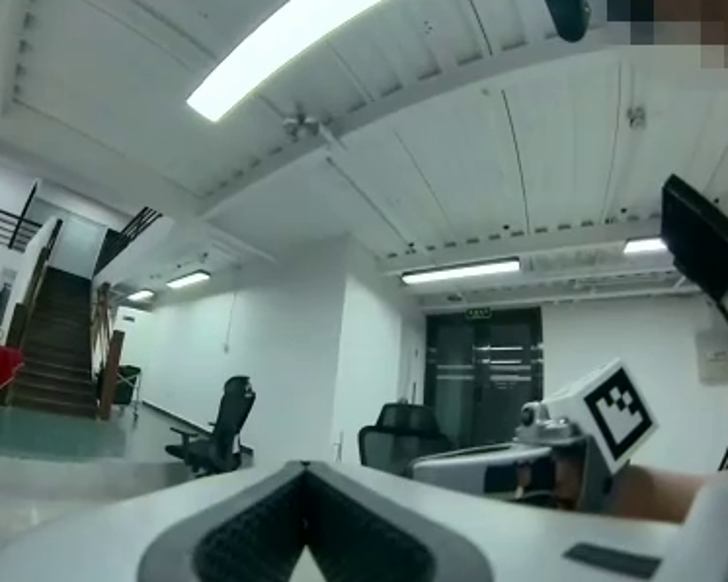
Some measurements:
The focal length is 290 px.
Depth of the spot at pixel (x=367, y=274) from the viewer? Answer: It's about 3456mm away.
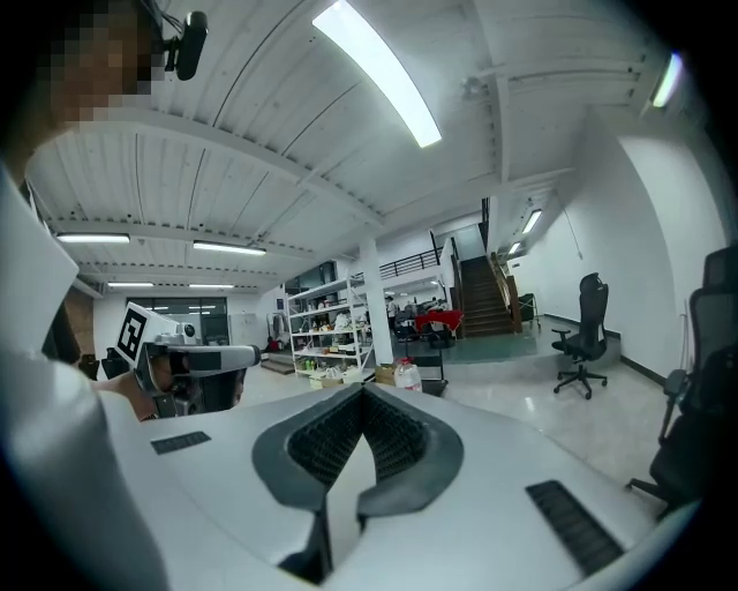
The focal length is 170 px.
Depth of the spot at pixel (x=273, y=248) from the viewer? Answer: It's about 3223mm away.
